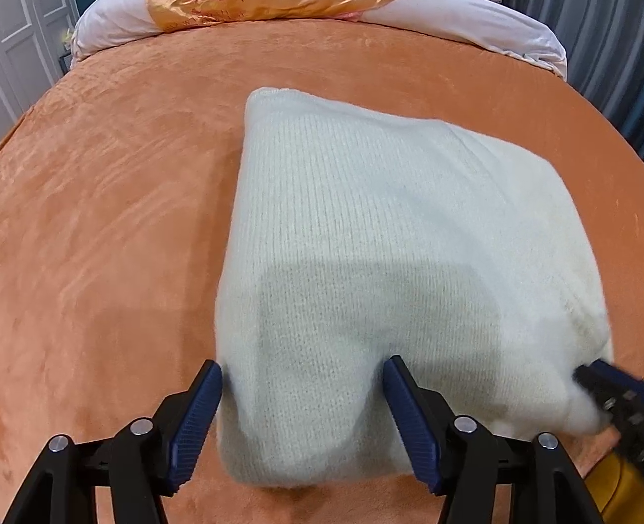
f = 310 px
the orange bedspread at pixel (78, 213) depth = 23.1 cm
the white knit sweater at pixel (380, 232) observed depth = 13.4 cm
real distance the point at (372, 292) to the point at (438, 310) = 3.2 cm
